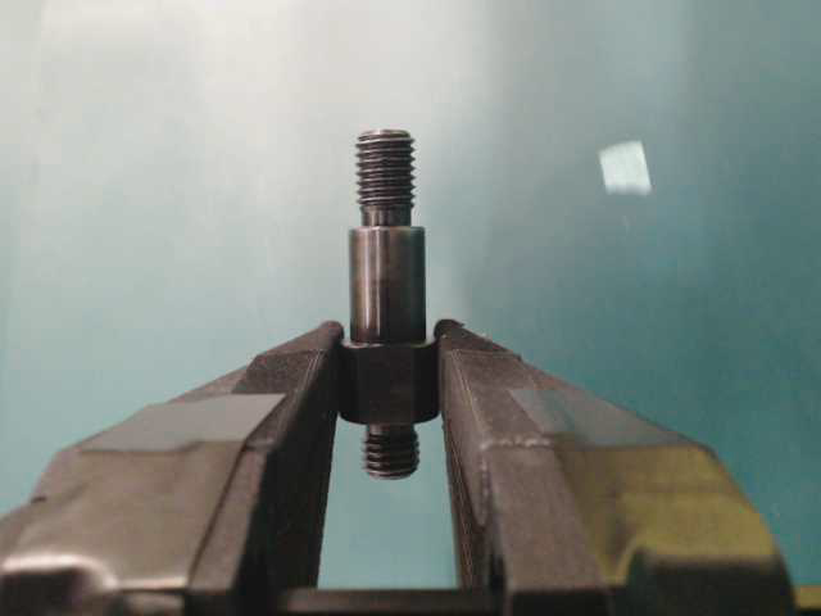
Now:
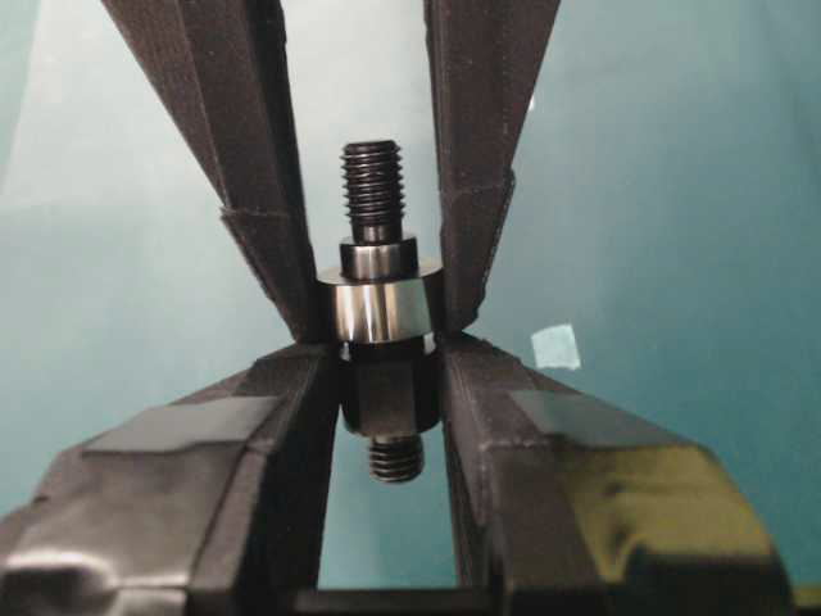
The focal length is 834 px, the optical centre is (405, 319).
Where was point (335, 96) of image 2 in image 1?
out of view
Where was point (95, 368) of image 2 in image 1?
[149, 187]
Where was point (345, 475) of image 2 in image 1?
hidden
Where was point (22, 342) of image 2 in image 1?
[73, 160]
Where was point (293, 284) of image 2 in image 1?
moved
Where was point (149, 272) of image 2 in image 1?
[202, 91]
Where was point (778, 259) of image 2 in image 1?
out of view
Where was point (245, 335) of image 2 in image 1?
[302, 155]
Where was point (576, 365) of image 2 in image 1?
[645, 187]
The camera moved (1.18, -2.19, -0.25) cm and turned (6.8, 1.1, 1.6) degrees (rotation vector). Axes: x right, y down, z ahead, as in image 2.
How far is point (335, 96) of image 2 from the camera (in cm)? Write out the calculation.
In image 1: out of view, so can't triangulate
Depth ~ 27.2 cm
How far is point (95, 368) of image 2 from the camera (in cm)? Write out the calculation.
In image 1: (149, 187)
Lens distortion: small
Corrected for the turn = (149, 187) rotated by (-6.8, -1.1, -1.6) degrees = (132, 294)
Disparity in y = 294 - 368 = -74 px
Pixels from centre = 294 - 319 = -25 px
Depth = (focal length * move down - pixels from centre * move ahead) / disparity = (834 * (-2.19) - (-25) * (-0.25)) / (-74) = (-1826.46 - 6.25) / (-74) = -1832.71 / (-74) = 24.8 cm
